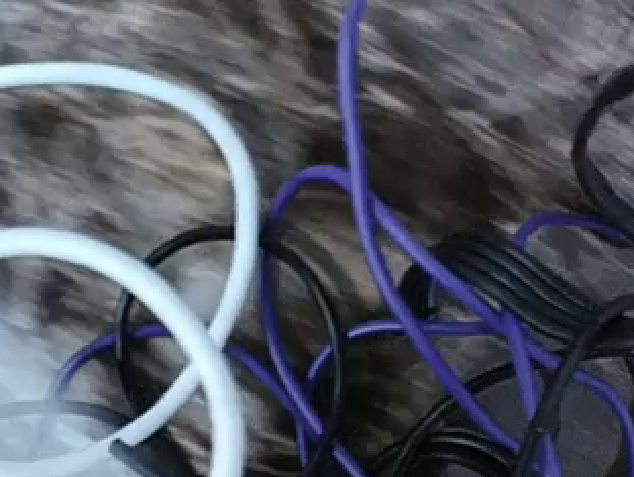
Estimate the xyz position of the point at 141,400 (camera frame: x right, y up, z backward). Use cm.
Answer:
(-2.5, -2.4, -9.7)

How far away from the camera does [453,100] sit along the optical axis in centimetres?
9.8

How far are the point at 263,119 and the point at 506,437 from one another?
0.059 meters

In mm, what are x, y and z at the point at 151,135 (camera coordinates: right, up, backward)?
(-23, 14, -94)

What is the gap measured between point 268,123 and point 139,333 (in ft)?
0.114

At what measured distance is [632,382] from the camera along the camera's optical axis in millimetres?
104

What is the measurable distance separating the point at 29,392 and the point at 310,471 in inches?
1.67

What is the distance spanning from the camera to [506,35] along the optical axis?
9.9 centimetres

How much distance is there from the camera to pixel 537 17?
0.325 ft

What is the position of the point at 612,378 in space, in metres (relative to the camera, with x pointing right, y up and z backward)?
(0.047, -0.022, -0.104)

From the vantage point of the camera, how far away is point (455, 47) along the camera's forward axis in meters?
0.098

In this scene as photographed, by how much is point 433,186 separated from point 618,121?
3.2cm

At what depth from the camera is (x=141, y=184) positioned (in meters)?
0.095

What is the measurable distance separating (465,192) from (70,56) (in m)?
0.060

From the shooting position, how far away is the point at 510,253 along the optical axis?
0.099 m

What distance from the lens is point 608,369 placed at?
0.104 m

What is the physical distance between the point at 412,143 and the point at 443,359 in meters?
0.031

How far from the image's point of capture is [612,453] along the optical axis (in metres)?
0.105
